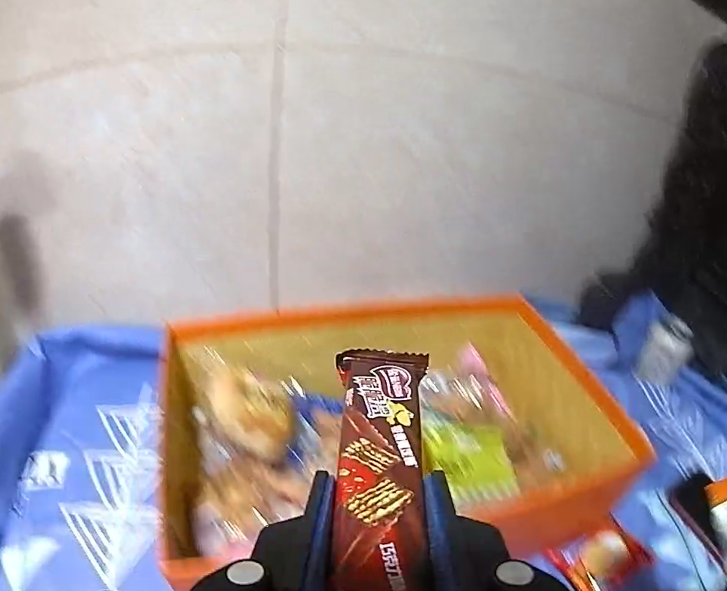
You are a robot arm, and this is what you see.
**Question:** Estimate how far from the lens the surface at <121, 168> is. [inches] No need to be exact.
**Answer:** 16 inches

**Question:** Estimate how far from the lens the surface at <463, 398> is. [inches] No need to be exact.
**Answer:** 17 inches

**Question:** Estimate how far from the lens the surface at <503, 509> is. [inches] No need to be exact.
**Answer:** 9 inches

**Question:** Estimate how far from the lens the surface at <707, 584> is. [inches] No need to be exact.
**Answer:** 11 inches

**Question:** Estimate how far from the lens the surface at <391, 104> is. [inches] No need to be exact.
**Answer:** 17 inches

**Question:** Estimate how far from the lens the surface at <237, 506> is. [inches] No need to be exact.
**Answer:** 11 inches

